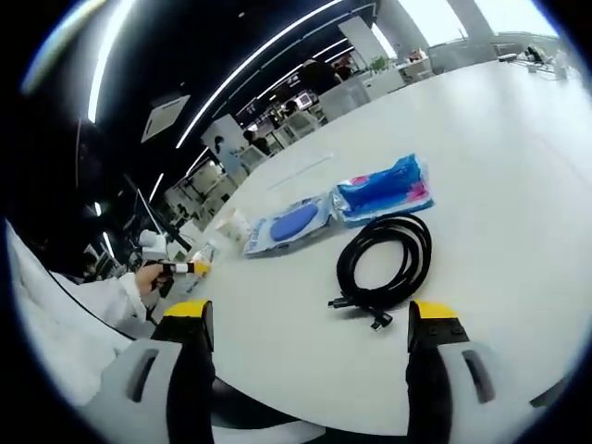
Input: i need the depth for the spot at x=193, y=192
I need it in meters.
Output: About 4.93 meters.
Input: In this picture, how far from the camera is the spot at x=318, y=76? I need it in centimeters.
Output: About 222 centimeters.
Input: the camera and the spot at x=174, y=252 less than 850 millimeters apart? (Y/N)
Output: N.
